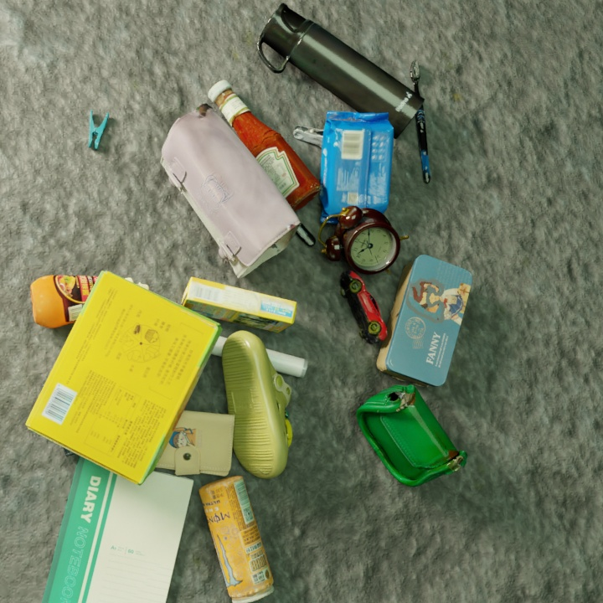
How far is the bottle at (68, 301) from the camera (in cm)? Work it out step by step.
Edge pixels: (29, 286), (93, 286)
Physical span ≈ 8.1 cm
Apparent span = 93 - 29 = 64 px
Focal length ≈ 770 px
Depth = focal length · physical span / apparent span = 770 · 8.1 / 64 = 97.5 cm
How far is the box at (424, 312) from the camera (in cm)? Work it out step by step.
Edge pixels: (445, 261), (409, 381)
Physical span ≈ 17.0 cm
Apparent span = √((445 - 409)² + (381 - 261)²) = 125 px
Depth = focal length · physical span / apparent span = 770 · 17.0 / 125 = 104.7 cm
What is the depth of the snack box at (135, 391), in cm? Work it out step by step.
Edge pixels: (163, 297), (82, 457)
Physical span ≈ 21.6 cm
Apparent span = √((163 - 82)² + (457 - 297)²) = 179 px
Depth = focal length · physical span / apparent span = 770 · 21.6 / 179 = 92.9 cm
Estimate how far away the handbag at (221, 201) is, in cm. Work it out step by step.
Edge pixels: (176, 120), (275, 255)
Physical span ≈ 21.6 cm
Apparent span = √((275 - 176)² + (255 - 120)²) = 167 px
Depth = focal length · physical span / apparent span = 770 · 21.6 / 167 = 99.6 cm
